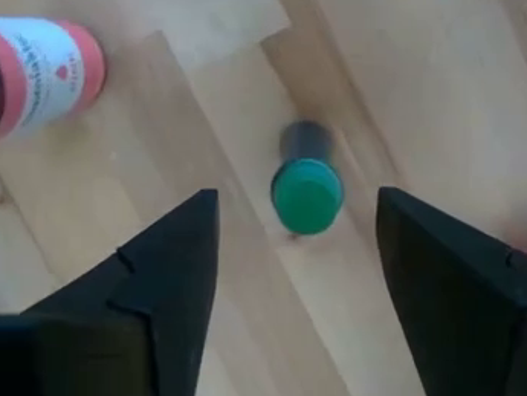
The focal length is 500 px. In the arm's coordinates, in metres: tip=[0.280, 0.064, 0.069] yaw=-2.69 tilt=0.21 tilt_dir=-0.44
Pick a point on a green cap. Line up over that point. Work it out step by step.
Green cap: at (306, 185)
Where the gripper would land: (311, 191)
Error right in the picture ≈ -0.001 m
Error up in the picture ≈ 0.002 m
Picture right, in the arm's axes = (cos(yaw), sin(yaw)) = (cos(-2.69), sin(-2.69)) = (-0.900, -0.436)
Picture up, in the arm's axes = (-sin(yaw), cos(yaw)) = (0.436, -0.900)
Move = error right * picture right + error up * picture up = -0.001 * (-0.900, -0.436) + 0.002 * (0.436, -0.900) = (0.002, -0.001) m
Goal = tip + move = (0.280, 0.064) + (0.002, -0.001) = (0.282, 0.063) m
Distance to move = sqrt(0.002^2 + (-0.001)^2) = 0.002 m
Lined up to begin with (within 0.02 m)? 0.002 < 0.02, so yes
